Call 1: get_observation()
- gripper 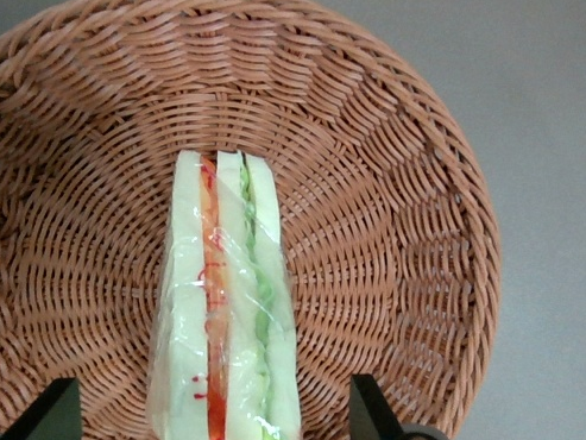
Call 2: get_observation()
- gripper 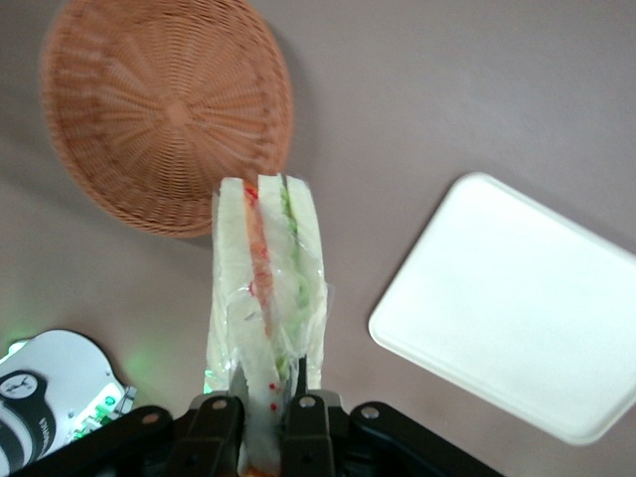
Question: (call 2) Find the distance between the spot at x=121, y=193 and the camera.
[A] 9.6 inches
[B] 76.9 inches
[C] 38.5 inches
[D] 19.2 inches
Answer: D

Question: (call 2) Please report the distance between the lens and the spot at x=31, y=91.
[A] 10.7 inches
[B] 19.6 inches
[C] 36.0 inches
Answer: B

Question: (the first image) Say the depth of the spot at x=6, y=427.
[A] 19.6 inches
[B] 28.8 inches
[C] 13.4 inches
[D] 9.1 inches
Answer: D

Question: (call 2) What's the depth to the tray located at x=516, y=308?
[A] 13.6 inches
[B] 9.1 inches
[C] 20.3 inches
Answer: C

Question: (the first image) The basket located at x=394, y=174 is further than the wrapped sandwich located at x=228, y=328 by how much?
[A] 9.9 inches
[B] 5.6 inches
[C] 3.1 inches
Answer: C

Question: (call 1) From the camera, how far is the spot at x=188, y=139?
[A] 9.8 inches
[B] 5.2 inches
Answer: A

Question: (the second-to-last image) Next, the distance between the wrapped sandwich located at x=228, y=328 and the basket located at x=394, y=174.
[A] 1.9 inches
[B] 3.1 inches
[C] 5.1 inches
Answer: C

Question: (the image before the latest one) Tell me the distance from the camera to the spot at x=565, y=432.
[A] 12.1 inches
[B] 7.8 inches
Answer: A

